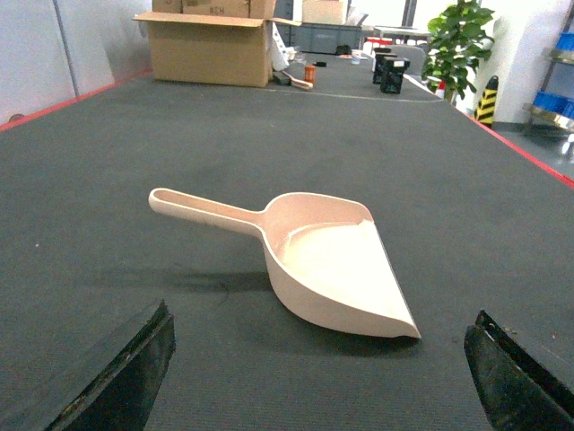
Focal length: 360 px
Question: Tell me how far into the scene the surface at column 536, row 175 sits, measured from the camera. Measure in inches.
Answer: 31.6

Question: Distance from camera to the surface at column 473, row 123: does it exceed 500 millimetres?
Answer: Yes.

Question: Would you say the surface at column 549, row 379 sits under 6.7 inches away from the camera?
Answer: Yes.

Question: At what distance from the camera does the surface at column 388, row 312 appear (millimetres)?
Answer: 383

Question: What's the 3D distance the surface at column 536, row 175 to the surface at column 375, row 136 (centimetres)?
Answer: 39.6

